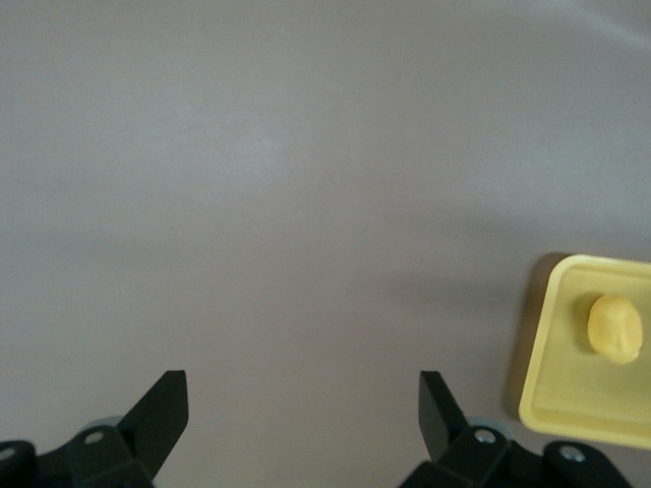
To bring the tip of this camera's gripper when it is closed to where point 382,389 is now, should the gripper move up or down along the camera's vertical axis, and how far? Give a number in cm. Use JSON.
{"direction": "down", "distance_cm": 15.1}

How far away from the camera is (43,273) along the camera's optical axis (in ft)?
2.010

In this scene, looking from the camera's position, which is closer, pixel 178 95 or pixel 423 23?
pixel 423 23

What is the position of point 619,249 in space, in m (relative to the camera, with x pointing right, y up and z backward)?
(0.396, -0.002, -0.531)

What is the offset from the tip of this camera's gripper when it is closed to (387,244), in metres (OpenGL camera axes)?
(0.093, 0.068, -0.394)

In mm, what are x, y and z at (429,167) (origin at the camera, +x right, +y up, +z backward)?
(138, 111, -536)

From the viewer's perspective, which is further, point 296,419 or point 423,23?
point 296,419

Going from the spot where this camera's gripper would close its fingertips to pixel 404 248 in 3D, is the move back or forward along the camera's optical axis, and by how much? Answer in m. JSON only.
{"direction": "forward", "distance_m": 0.393}

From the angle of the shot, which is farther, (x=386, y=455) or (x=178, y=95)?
(x=386, y=455)

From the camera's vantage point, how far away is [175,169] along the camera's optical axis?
0.567 m

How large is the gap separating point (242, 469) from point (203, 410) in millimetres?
117

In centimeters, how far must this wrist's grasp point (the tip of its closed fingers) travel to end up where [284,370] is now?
45.8

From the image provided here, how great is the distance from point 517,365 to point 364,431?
24.8 centimetres

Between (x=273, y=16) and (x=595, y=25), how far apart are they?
0.411 metres

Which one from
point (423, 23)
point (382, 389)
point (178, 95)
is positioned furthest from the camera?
point (382, 389)

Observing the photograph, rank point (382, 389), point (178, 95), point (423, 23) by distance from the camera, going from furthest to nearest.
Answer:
point (382, 389)
point (178, 95)
point (423, 23)

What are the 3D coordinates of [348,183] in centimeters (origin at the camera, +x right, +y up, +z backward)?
(2.7, 9.0, -55.0)

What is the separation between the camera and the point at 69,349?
63.0cm

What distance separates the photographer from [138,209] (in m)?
0.582

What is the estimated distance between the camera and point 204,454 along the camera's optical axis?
2.094 ft

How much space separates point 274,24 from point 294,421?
57.8 cm

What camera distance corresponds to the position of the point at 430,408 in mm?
132

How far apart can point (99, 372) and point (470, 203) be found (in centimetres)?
63.0

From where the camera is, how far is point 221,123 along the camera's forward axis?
0.551 m

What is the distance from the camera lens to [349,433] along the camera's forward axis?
609mm

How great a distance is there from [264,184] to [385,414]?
388 millimetres

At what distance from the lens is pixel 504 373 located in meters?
0.572
